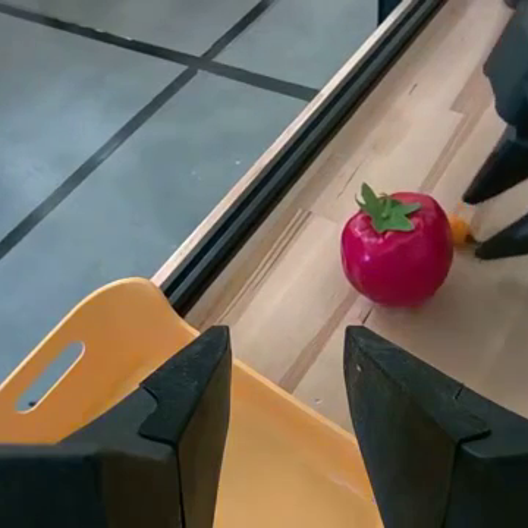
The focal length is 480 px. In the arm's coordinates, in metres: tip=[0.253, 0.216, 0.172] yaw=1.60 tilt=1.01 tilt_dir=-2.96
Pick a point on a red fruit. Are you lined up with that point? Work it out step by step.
Red fruit: at (398, 232)
Going straight down, the gripper lands at: (354, 502)
Gap right in the picture ≈ 0.045 m
Gap up in the picture ≈ 0.123 m
Picture right, in the arm's axes = (cos(yaw), sin(yaw)) = (cos(1.60), sin(1.60)) = (-0.029, 1.000)
Picture up, in the arm's axes = (-sin(yaw), cos(yaw)) = (-1.000, -0.029)
Move = gap right × picture right + gap up × picture up = 0.045 × (-0.029, 1.000) + 0.123 × (-1.000, -0.029) = (-0.124, 0.041) m
New position = tip + move = (0.253, 0.216) + (-0.124, 0.041) = (0.129, 0.257) m
Distance to move = √((-0.124)² + 0.041²) = 0.131 m
Lined up (within 0.02 m)? 0.131 ≥ 0.02, so no
